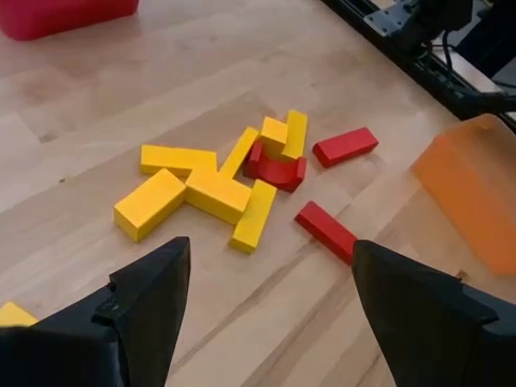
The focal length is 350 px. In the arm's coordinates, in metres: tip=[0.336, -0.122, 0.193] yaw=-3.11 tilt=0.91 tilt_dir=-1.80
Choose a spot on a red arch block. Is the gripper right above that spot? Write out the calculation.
Red arch block: pixel (282, 173)
Where the gripper would land: (172, 340)
Error right in the image ≈ 0.102 m
Error up in the image ≈ 0.174 m
Image right, in the arm's axes = (cos(yaw), sin(yaw)) = (cos(-3.11), sin(-3.11)) = (-1.000, -0.032)
Image up, in the arm's axes = (-sin(yaw), cos(yaw)) = (0.032, -1.000)
Move = error right × image right + error up × image up = 0.102 × (-1.000, -0.032) + 0.174 × (0.032, -1.000) = (-0.096, -0.177) m
Goal = tip + move = (0.336, -0.122) + (-0.096, -0.177) = (0.240, -0.299) m
Length of the move = √((-0.096)² + (-0.177)²) = 0.201 m
Lined up (within 0.02 m)? 0.201 ≥ 0.02, so no
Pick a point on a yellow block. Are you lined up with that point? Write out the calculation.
Yellow block: pixel (151, 203)
Where the gripper would land: (172, 340)
Error right in the image ≈ -0.033 m
Error up in the image ≈ 0.106 m
Image right, in the arm's axes = (cos(yaw), sin(yaw)) = (cos(-3.11), sin(-3.11)) = (-1.000, -0.032)
Image up, in the arm's axes = (-sin(yaw), cos(yaw)) = (0.032, -1.000)
Move = error right × image right + error up × image up = -0.033 × (-1.000, -0.032) + 0.106 × (0.032, -1.000) = (0.036, -0.105) m
Goal = tip + move = (0.336, -0.122) + (0.036, -0.105) = (0.372, -0.227) m
Length of the move = √(0.036² + (-0.105)²) = 0.111 m
Lined up (within 0.02 m)? 0.111 ≥ 0.02, so no
